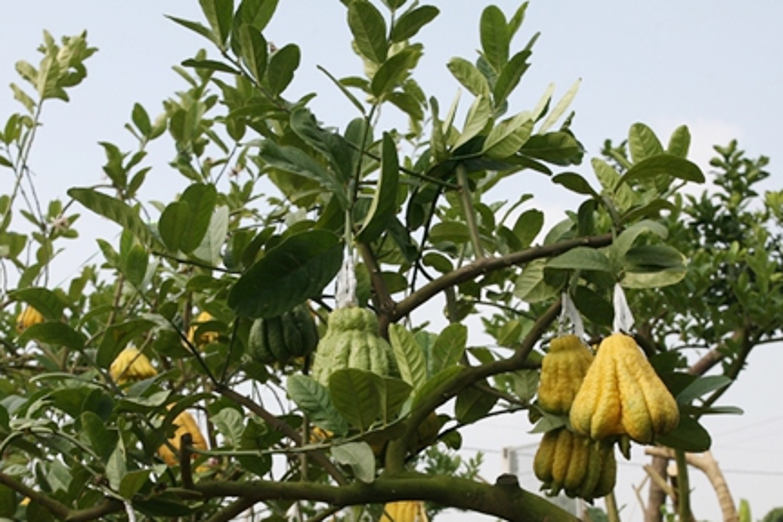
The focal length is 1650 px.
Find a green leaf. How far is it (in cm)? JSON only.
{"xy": [287, 274], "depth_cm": 165.7}
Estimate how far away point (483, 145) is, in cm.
184.1
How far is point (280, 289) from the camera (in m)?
1.66
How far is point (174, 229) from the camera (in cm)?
179.4
